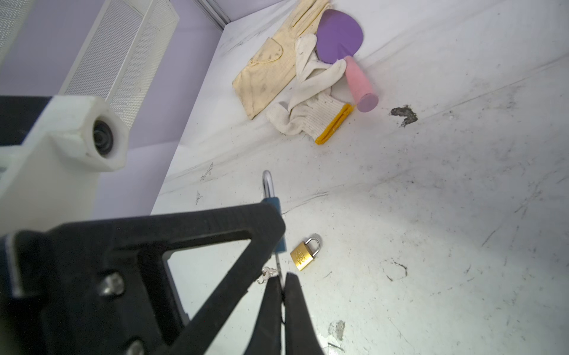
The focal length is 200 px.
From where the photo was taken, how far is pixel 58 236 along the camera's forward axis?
6.3cm

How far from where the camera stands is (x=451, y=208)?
0.196 m

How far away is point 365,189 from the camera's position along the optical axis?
0.806ft

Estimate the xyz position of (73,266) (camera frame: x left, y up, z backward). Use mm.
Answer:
(64, -27, -62)

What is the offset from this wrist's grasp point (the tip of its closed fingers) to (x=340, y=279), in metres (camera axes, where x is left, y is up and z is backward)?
(-0.070, -0.067, -0.137)

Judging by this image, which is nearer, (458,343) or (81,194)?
(81,194)

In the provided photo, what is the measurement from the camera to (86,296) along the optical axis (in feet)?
0.197

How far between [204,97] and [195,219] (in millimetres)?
539

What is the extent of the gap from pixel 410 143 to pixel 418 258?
0.118m

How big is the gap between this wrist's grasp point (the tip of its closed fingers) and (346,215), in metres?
0.175

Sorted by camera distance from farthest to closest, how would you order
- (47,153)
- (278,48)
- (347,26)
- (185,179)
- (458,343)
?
(185,179)
(278,48)
(347,26)
(458,343)
(47,153)

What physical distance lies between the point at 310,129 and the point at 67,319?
28.9cm

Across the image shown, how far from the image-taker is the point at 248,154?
381 millimetres

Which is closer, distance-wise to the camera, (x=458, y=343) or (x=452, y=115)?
(x=458, y=343)

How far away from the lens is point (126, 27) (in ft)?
1.447

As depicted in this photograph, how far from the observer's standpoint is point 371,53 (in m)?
0.297

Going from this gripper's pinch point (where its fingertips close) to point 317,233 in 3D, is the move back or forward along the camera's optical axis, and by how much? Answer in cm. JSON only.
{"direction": "forward", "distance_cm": 16.9}

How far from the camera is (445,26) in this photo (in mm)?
249

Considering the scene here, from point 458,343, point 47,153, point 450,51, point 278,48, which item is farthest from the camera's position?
point 278,48

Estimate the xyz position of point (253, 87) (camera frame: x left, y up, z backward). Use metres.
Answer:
(0.058, 0.168, -0.425)

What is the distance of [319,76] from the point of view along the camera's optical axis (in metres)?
0.314

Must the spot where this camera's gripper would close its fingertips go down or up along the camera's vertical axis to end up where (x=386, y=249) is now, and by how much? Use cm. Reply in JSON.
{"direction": "down", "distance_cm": 2.8}

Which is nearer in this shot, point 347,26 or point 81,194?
point 81,194

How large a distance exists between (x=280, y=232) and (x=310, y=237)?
7.52 inches

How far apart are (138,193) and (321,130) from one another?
0.514 m

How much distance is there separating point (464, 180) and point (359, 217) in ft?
0.351

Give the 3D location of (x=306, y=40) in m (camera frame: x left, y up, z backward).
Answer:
(-0.044, 0.214, -0.347)
